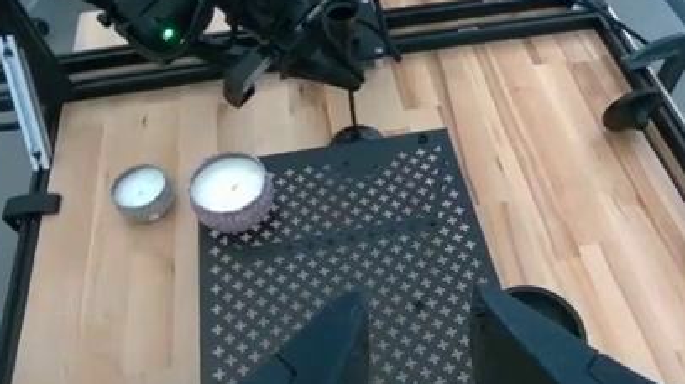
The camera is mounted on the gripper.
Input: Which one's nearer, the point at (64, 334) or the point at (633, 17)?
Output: The point at (64, 334)
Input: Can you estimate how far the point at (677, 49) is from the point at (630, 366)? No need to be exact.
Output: 16 inches
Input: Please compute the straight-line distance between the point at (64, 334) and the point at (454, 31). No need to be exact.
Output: 23 inches
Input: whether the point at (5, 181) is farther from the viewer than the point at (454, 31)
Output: Yes
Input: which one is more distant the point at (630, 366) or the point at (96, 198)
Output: The point at (96, 198)
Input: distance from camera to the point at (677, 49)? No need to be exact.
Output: 26 inches
